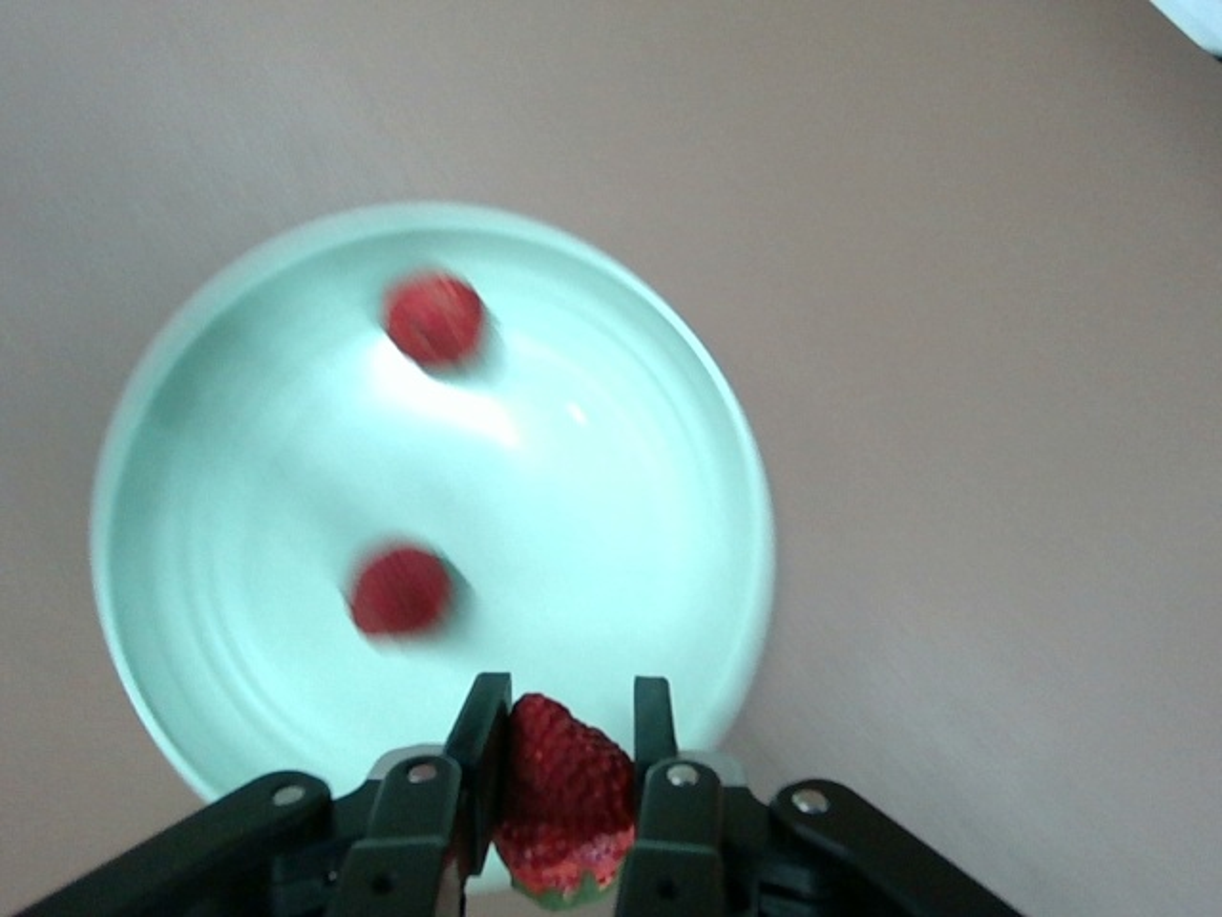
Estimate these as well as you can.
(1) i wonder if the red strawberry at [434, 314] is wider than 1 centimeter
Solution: yep
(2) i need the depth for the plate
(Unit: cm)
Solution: 24.3 centimeters
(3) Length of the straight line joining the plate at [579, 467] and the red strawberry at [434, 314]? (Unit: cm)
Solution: 6.6 centimeters
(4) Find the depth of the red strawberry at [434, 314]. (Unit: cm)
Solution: 21.9 centimeters
